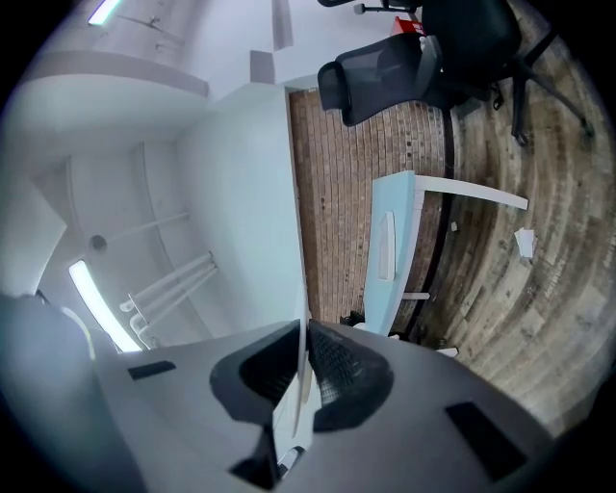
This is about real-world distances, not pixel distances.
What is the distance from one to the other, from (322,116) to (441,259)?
176.5 cm

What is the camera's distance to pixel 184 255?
5.445 ft

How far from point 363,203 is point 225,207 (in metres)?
1.455

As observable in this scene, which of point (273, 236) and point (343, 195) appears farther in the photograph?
point (273, 236)

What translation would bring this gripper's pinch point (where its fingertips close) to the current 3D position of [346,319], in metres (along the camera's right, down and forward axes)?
(0.453, 0.739, 1.442)

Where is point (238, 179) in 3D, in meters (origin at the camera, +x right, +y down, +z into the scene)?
(-0.712, -0.721, 1.309)

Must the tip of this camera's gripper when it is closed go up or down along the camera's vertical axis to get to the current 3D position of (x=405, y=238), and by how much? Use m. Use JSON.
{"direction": "up", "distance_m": 0.099}

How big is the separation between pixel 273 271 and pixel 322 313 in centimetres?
89.8

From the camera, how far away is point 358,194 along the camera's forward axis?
120.6 cm

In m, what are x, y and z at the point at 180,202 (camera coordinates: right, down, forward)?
(-1.770, -0.661, 1.576)

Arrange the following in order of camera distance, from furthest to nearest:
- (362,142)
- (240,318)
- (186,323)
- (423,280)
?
(240,318) > (186,323) > (423,280) > (362,142)

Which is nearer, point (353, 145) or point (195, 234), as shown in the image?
point (353, 145)

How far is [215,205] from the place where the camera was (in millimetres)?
1513

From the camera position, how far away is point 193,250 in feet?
5.906

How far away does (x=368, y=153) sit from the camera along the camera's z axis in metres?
1.044

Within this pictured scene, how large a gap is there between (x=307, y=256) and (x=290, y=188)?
0.746 m

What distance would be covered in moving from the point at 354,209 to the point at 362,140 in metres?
0.613

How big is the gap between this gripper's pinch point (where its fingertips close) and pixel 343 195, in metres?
1.309

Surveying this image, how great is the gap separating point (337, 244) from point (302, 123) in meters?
1.201

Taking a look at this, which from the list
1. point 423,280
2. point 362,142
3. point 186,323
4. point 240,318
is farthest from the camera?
point 240,318

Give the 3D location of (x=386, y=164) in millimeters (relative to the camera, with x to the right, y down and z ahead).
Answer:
(662, -730, 1036)

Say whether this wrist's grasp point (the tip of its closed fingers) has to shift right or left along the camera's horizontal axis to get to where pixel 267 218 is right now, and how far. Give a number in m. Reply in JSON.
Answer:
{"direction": "left", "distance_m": 0.401}

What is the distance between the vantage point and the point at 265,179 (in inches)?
48.90

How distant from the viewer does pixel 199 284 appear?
5.270ft

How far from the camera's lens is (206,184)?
143.3 centimetres

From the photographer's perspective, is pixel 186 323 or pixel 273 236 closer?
pixel 273 236

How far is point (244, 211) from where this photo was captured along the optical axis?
1435mm
